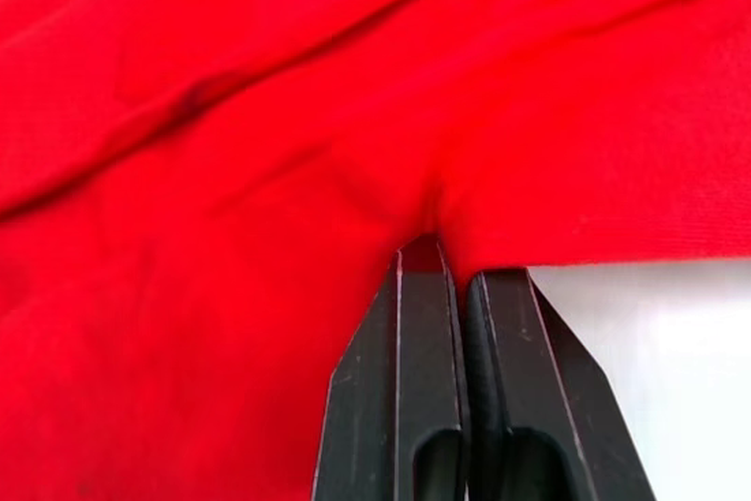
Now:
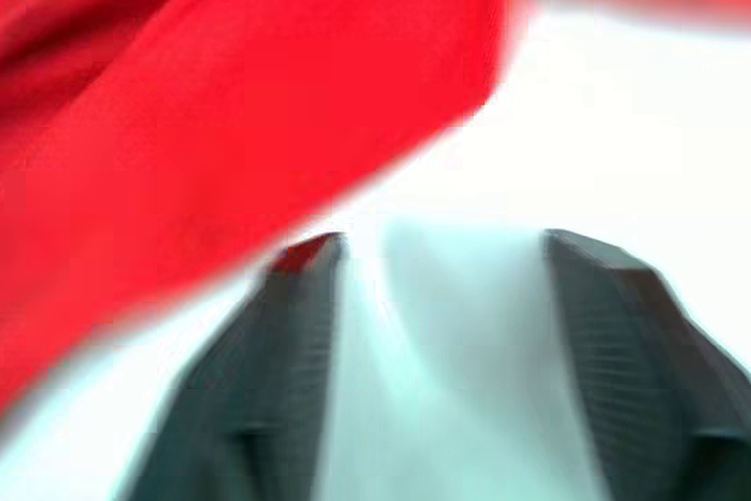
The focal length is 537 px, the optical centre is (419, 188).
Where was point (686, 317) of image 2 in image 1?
on the gripper
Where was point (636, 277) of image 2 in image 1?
on the gripper
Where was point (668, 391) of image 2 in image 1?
on the gripper
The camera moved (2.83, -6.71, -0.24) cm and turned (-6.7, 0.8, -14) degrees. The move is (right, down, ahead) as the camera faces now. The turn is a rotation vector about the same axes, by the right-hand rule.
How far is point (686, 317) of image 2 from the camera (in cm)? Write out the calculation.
Match in image 1: it moves with the camera, so can't triangulate
Estimated depth ~ 6.8 cm
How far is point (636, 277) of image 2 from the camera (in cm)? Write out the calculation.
Match in image 1: it moves with the camera, so can't triangulate
Estimated depth ~ 7.4 cm
